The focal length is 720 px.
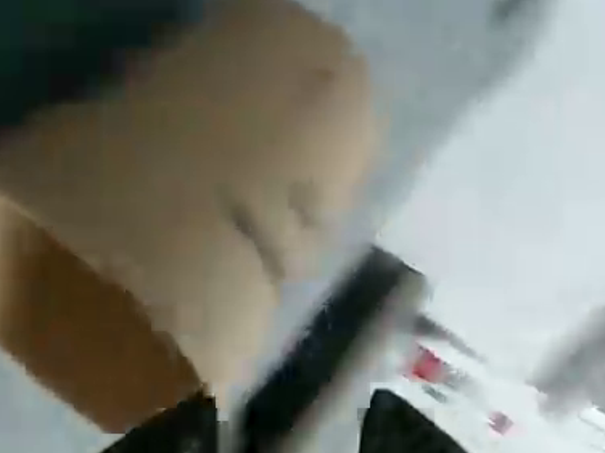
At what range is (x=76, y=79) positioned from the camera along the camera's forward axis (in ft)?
0.505

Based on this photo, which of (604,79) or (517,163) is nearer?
(604,79)

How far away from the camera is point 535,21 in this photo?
52.9 centimetres

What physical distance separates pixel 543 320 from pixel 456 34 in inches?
22.49

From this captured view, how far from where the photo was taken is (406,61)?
1.105 ft

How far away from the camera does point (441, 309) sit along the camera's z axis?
3.320 ft

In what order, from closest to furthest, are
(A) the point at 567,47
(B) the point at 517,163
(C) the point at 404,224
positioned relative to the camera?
1. (A) the point at 567,47
2. (B) the point at 517,163
3. (C) the point at 404,224

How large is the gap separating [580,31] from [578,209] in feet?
0.637

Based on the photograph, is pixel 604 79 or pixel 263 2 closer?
pixel 263 2

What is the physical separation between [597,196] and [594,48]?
0.511 feet

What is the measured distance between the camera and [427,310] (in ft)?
3.387

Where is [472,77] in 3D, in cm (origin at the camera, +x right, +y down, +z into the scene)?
(10.6, -9.3, 47.0)

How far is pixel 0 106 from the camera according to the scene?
0.140m

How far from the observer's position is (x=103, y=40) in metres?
0.155

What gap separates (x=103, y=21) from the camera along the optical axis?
0.151m

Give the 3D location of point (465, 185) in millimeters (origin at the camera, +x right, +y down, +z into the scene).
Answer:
(171, -42, 775)

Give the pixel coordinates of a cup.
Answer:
(142, 199)

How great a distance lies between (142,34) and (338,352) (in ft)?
3.037
